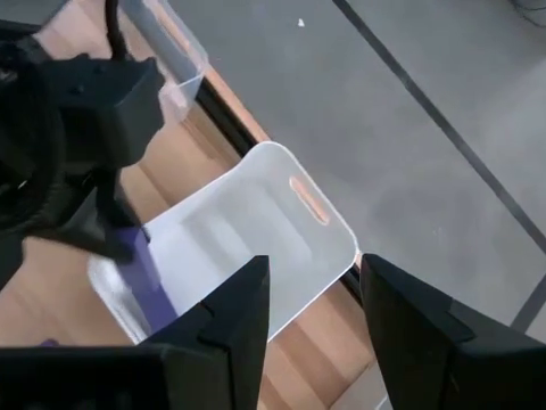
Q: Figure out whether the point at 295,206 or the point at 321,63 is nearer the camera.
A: Going with the point at 295,206.
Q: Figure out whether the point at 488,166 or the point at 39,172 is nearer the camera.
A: Going with the point at 39,172.
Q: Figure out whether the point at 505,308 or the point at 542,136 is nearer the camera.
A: Going with the point at 505,308.
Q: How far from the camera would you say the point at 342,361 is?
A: Looks like 0.38 metres.
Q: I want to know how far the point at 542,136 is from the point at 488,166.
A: That's roughly 0.48 metres.
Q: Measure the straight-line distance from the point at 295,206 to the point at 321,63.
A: Close to 1.38 metres.
